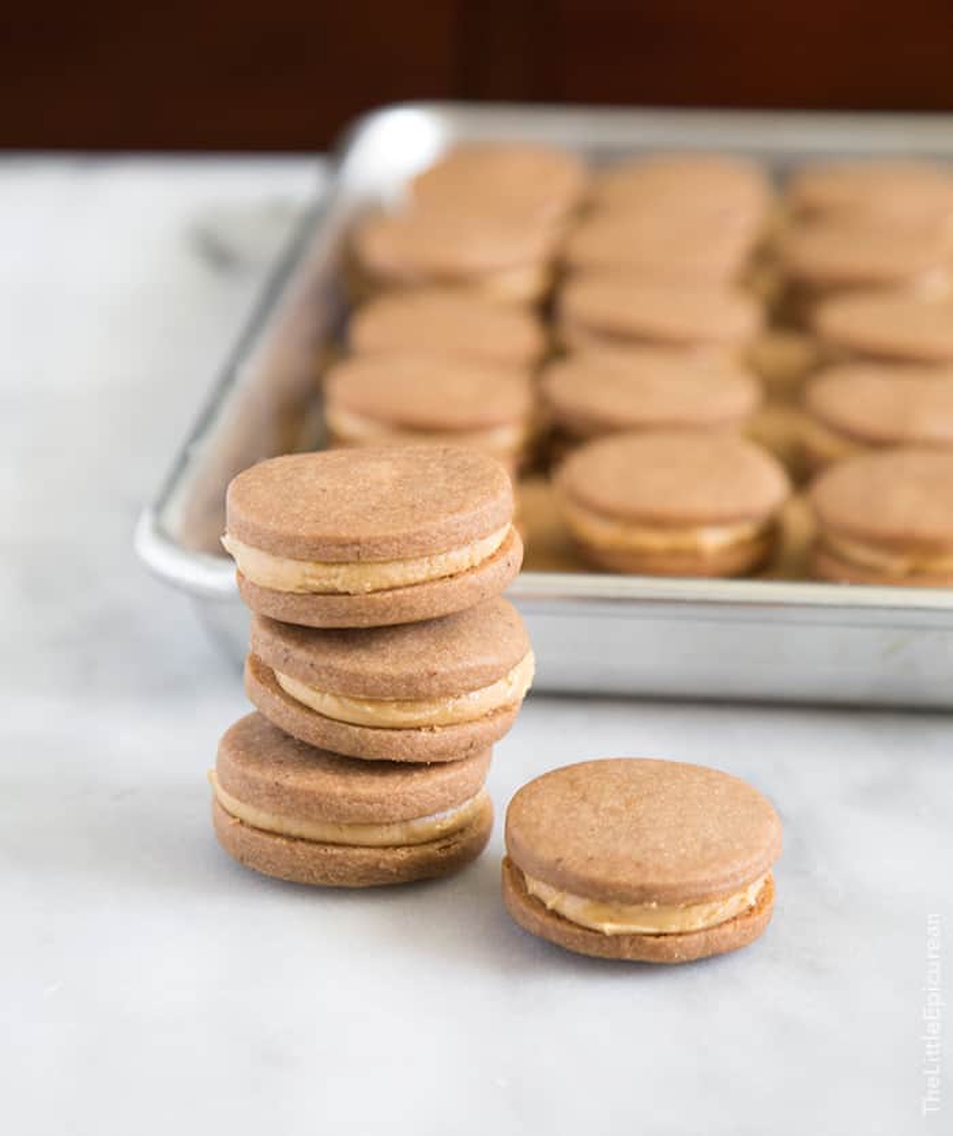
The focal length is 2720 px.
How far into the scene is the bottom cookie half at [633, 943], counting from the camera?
about 47.8 cm

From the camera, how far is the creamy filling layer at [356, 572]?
about 48.6 cm

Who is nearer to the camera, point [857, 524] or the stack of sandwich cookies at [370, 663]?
the stack of sandwich cookies at [370, 663]

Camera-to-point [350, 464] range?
about 50.9 cm

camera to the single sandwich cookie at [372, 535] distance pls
about 48.4 cm

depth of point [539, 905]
about 48.7 cm

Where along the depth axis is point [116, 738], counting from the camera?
about 56.1 cm

